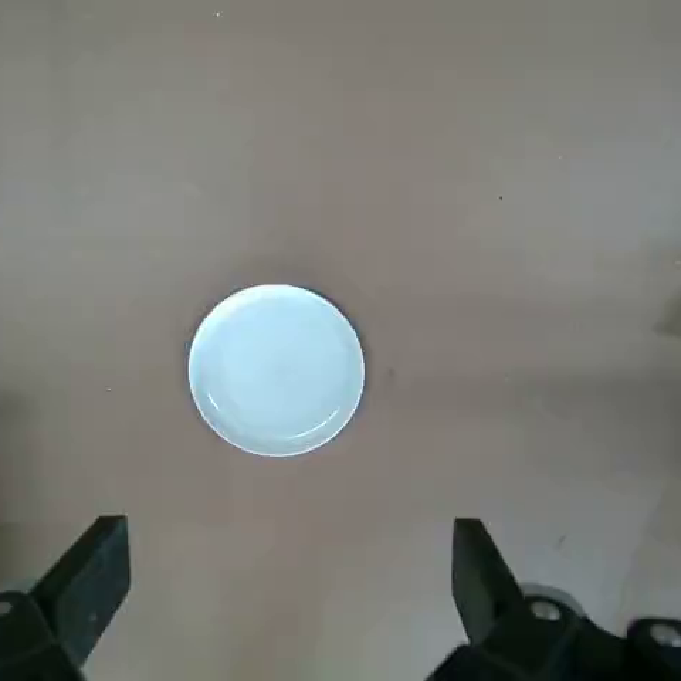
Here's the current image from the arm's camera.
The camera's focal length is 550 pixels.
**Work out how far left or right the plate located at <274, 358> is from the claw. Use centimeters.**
5.0 cm to the left

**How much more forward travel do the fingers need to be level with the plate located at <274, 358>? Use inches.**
16.9 in

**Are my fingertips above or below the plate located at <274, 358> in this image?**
below

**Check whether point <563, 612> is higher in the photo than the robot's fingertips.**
no

